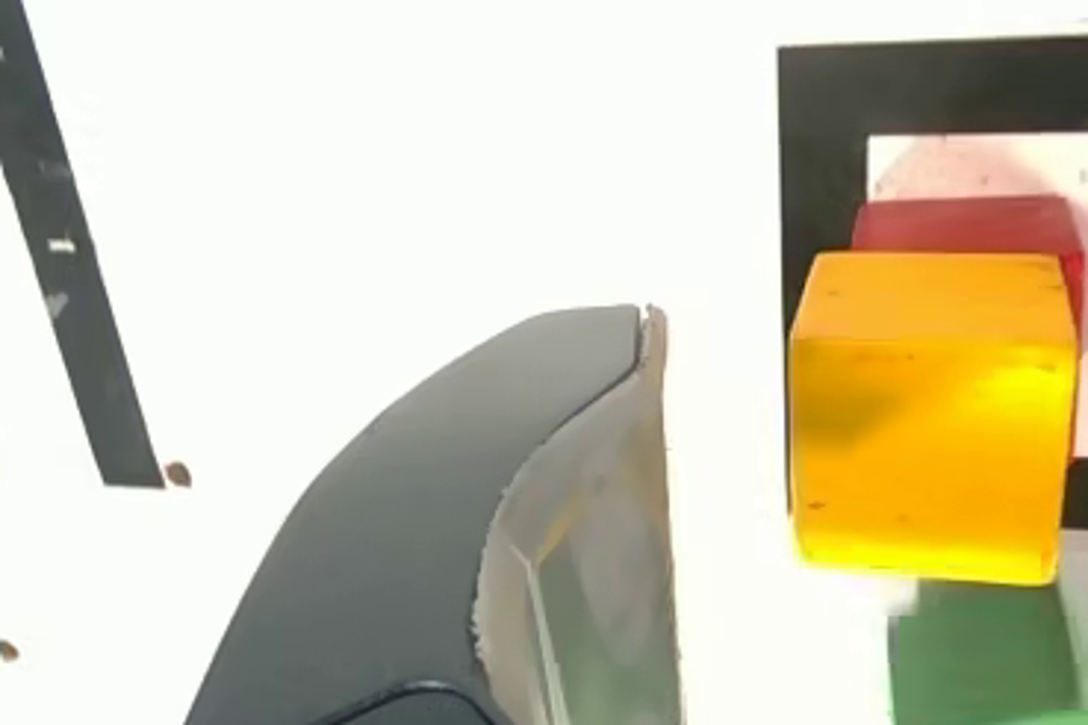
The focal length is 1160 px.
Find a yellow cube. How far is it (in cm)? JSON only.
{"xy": [930, 361], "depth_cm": 16.5}
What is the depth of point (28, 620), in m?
0.35
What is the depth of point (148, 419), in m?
0.31
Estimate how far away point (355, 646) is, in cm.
7.8
